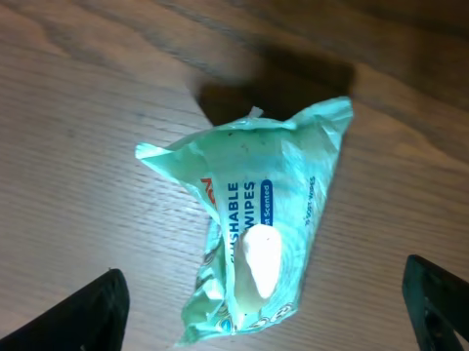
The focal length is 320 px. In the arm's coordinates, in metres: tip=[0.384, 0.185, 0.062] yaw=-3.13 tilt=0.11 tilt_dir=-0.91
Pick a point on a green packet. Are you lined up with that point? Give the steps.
Green packet: at (253, 166)
Spot straight below the gripper: (258, 262)
Offset right in the image ≈ -0.003 m
Offset up in the image ≈ 0.031 m
Image right, in the arm's axes = (cos(yaw), sin(yaw)) = (cos(-3.13), sin(-3.13)) = (-1.000, -0.012)
Image up, in the arm's axes = (-sin(yaw), cos(yaw)) = (0.012, -1.000)
Move = offset right · image right + offset up · image up = -0.003 · (-1.000, -0.012) + 0.031 · (0.012, -1.000) = (0.003, -0.031) m
Target = tip + move = (0.384, 0.185) + (0.003, -0.031) = (0.387, 0.154) m
Distance to move = √(0.003² + (-0.031)²) = 0.031 m
Lined up (within 0.02 m)? 0.031 ≥ 0.02, so no
